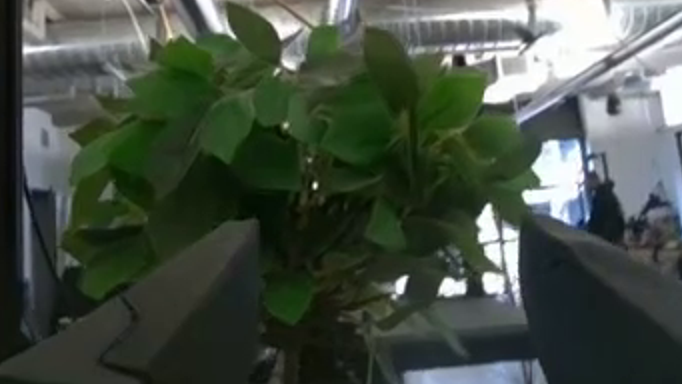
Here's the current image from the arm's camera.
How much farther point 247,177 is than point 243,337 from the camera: 16.0 cm.
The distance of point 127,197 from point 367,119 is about 10.4 cm.
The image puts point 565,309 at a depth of 9.1 cm.
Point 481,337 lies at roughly 110.6 cm from the camera.
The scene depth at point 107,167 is 25.9 cm.
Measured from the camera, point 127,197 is 26.7 cm away.
